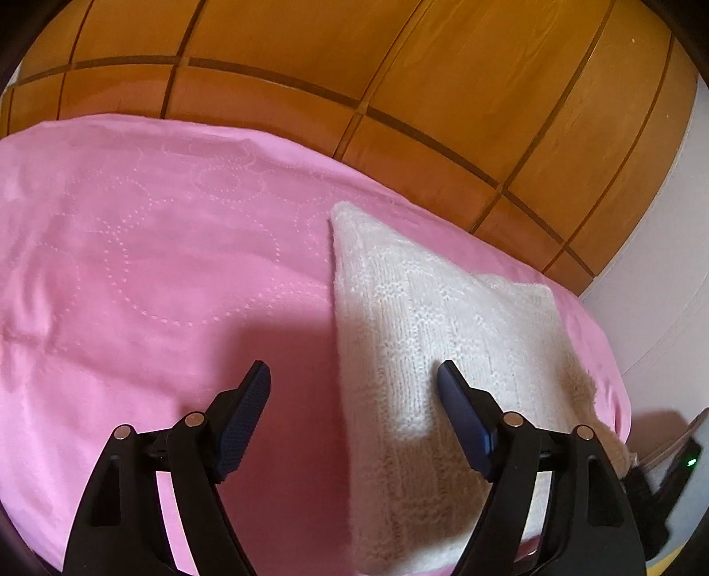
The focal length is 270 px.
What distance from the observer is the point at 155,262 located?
0.532 feet

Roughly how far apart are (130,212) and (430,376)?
0.892 ft

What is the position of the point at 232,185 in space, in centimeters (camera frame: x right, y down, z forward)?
(-14.6, -13.0, 28.2)

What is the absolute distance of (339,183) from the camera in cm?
42.7

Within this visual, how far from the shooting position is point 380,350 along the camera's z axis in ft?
0.443

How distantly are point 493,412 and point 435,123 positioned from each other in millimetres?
547

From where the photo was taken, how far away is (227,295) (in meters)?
0.185

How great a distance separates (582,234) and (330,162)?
0.846m

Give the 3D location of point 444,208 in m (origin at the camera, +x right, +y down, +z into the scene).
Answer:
(0.211, -0.204, 0.598)

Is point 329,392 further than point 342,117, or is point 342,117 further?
point 342,117

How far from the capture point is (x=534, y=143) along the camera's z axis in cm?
46.9

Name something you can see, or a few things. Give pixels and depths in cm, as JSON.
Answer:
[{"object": "pink bedcover", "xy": [155, 266], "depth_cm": 16.0}, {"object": "small cream knitted garment", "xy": [426, 355], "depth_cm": 13.0}, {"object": "wooden panelling", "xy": [399, 67], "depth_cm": 36.5}]

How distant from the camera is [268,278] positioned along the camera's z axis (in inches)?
8.56

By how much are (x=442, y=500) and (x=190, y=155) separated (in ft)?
1.419

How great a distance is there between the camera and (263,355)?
0.170m

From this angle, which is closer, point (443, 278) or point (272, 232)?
point (443, 278)

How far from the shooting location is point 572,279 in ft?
2.738

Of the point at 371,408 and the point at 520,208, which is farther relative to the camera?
the point at 520,208
